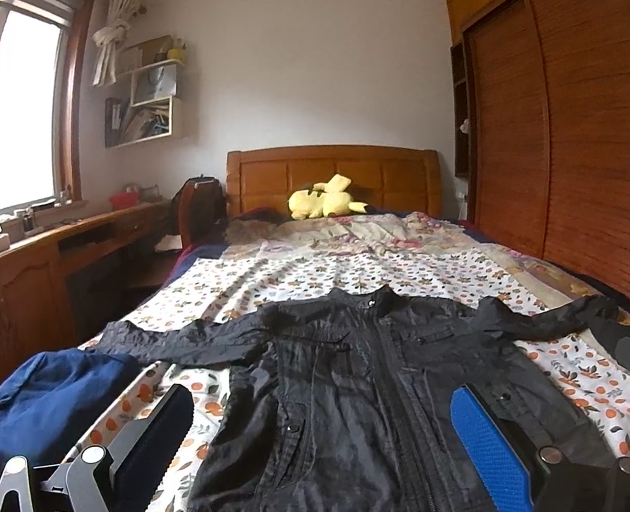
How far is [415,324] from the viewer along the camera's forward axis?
67.1cm

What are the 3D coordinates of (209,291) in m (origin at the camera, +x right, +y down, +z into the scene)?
(-0.341, 0.109, 0.984)

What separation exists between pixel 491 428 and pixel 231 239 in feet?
5.499

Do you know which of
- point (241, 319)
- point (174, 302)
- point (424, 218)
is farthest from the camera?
point (424, 218)

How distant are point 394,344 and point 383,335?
4.0cm

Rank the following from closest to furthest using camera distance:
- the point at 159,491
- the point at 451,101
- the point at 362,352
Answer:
the point at 159,491, the point at 362,352, the point at 451,101

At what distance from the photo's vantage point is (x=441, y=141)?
215.3cm

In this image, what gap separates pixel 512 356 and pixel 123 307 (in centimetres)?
152.7

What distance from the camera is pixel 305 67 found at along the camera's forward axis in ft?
6.590

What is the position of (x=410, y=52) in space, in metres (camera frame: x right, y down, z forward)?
(0.697, -1.568, 1.974)

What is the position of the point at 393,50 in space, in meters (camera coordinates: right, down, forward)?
(0.561, -1.562, 1.973)

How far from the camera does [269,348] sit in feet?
1.854

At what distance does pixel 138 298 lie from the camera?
4.217 ft

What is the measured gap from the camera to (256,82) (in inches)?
79.70

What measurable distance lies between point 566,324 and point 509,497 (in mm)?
741

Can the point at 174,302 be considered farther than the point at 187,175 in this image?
No

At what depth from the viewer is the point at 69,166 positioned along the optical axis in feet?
4.868

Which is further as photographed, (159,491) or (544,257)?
(544,257)

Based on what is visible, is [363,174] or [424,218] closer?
[424,218]

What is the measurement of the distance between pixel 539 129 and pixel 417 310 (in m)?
1.115

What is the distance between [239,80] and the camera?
6.604ft

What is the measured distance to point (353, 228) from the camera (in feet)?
5.778

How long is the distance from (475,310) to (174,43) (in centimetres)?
253.9
